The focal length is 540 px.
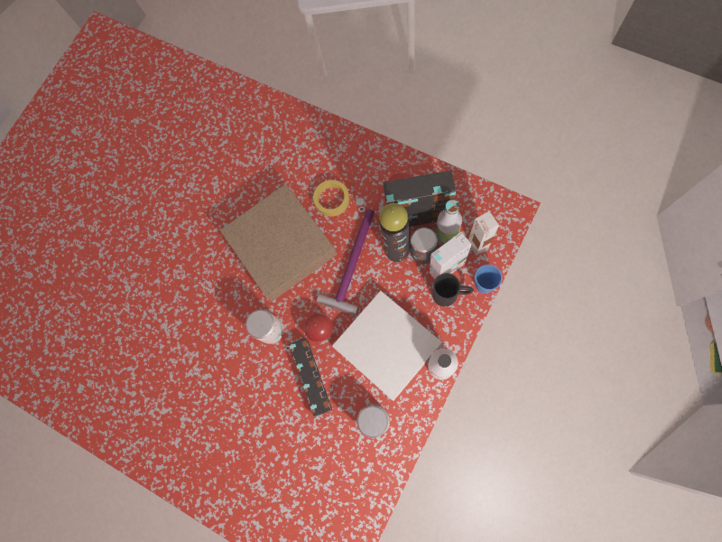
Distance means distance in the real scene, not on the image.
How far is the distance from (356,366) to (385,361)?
0.076 m

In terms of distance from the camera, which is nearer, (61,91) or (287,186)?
(287,186)

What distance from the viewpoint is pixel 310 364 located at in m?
1.379

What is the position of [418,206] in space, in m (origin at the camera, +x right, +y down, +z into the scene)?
(0.143, -0.161, 1.344)

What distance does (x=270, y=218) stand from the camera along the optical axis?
1.465 metres

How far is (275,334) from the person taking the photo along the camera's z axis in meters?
1.381

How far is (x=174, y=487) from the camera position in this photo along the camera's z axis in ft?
4.501

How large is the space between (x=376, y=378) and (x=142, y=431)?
2.088 feet

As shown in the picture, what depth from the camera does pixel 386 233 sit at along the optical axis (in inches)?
48.51

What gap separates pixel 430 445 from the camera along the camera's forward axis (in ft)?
6.454

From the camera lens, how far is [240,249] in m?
1.450

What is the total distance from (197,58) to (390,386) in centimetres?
117.1

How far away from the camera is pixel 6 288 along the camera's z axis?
1555mm

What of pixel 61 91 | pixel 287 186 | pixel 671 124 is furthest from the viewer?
pixel 671 124

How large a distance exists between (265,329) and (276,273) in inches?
6.43

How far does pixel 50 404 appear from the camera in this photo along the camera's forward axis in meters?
1.457

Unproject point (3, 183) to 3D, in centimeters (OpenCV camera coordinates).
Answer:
(-109.1, -26.5, 164.3)

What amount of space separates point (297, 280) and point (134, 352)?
489 mm

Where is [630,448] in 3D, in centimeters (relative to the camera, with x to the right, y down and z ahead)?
(95.0, 62.6, 190.1)

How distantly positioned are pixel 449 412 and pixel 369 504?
2.430 ft

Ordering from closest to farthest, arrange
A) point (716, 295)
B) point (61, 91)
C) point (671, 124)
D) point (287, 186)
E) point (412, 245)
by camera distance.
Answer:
1. point (412, 245)
2. point (287, 186)
3. point (61, 91)
4. point (716, 295)
5. point (671, 124)

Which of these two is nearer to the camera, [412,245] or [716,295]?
[412,245]

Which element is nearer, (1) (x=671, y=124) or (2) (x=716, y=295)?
(2) (x=716, y=295)
